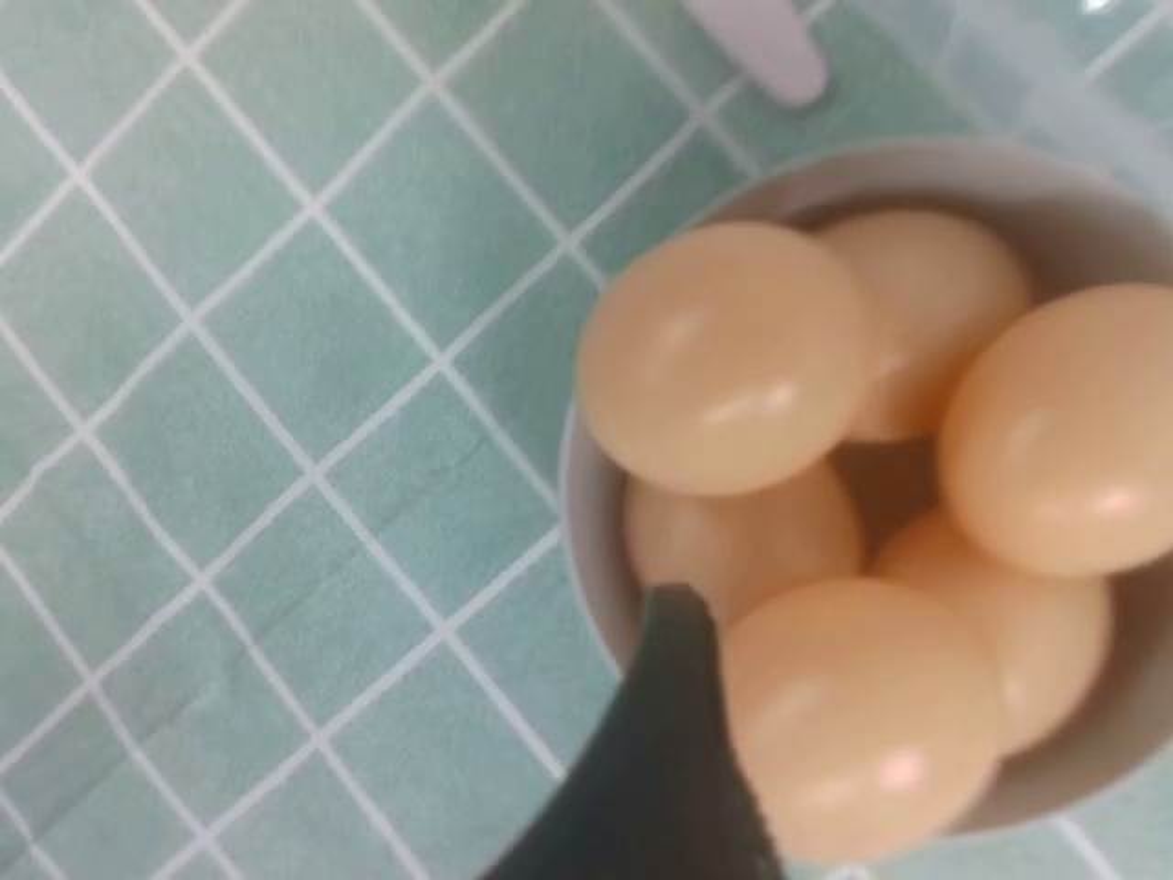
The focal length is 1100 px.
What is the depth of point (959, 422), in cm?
17.9
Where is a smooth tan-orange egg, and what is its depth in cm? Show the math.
Pixel: (726, 349)
Edge pixels: (578, 359), (873, 359)
Span in pixels = 873 - 578 = 295 px
Physical span ≈ 4.7 cm
Distance from the camera = focal length · physical span / span in pixels = 1100 · 4.7 / 295 = 17.5 cm
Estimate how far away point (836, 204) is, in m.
0.200
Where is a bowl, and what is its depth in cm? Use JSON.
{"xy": [1076, 228], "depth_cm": 18.9}
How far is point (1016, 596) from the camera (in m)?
0.189
